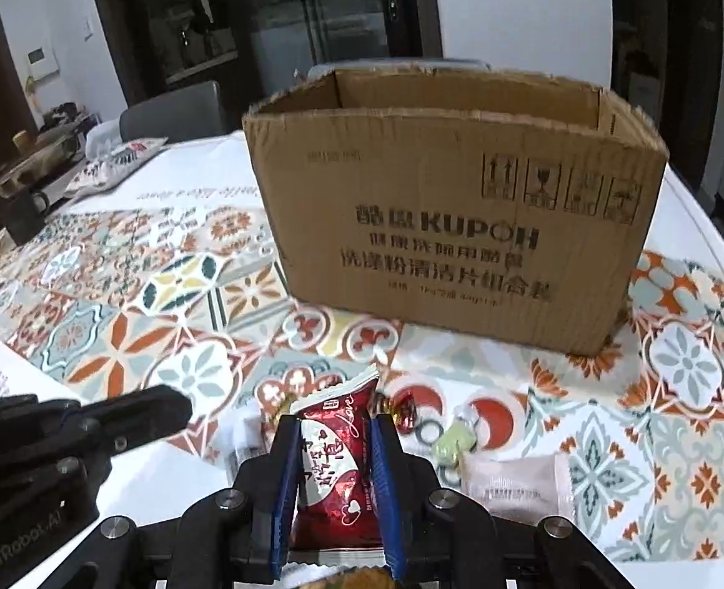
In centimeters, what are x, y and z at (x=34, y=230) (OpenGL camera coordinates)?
(-65.7, 14.6, -56.2)

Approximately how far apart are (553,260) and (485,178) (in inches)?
2.33

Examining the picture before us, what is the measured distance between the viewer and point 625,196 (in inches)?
5.88

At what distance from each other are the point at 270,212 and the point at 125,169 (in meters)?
0.618

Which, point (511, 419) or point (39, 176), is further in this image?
point (39, 176)

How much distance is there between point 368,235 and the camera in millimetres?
229

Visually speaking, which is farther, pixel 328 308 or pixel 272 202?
pixel 328 308

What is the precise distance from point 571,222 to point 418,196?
3.19 inches

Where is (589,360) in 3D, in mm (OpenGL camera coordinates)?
(158, -42, -231)

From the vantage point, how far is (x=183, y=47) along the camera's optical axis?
7.649 ft

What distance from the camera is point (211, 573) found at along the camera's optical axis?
50 mm

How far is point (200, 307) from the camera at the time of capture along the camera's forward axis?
0.316 meters

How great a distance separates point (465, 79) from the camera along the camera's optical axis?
26.6cm

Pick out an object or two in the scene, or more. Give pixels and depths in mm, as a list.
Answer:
- cardboard box [454,229]: 204 mm
- red snack packet [335,473]: 102 mm

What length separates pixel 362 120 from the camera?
177mm

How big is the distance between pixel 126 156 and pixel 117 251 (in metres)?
0.366

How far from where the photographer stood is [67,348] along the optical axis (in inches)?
11.80

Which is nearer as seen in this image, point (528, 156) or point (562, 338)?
point (528, 156)
